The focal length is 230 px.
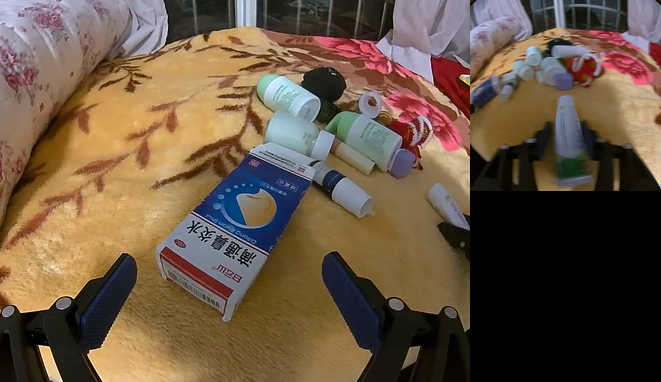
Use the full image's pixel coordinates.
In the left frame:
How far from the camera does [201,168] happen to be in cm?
21.6

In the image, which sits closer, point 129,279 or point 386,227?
point 129,279

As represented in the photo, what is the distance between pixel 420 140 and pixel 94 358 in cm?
39.3

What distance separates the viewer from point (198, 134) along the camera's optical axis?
0.825 feet

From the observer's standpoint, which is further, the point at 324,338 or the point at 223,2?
the point at 223,2

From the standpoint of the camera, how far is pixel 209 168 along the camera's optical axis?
21.6cm

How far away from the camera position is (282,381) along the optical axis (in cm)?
9.6

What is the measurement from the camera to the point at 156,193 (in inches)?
7.37

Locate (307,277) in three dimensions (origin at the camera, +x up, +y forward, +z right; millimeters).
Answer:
(-54, 133, 46)

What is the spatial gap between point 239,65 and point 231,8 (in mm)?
357

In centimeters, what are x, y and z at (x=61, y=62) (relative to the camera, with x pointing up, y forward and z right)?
(18.7, 22.2, -24.8)

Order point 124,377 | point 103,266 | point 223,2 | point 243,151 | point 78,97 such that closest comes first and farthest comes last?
point 124,377 < point 103,266 < point 243,151 < point 78,97 < point 223,2

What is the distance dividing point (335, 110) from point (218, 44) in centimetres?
35.9

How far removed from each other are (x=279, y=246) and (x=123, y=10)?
626mm

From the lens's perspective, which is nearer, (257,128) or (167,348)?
(167,348)

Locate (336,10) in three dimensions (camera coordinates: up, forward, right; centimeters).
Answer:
(60.0, 53.7, 34.2)

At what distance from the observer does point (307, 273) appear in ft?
0.442

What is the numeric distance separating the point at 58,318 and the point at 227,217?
0.327 ft

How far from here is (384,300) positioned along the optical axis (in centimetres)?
6.5

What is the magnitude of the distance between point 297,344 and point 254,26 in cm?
62.3

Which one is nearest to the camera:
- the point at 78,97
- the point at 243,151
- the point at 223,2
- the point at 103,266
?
the point at 103,266

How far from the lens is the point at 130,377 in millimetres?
91

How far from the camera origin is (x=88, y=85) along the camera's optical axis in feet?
1.107
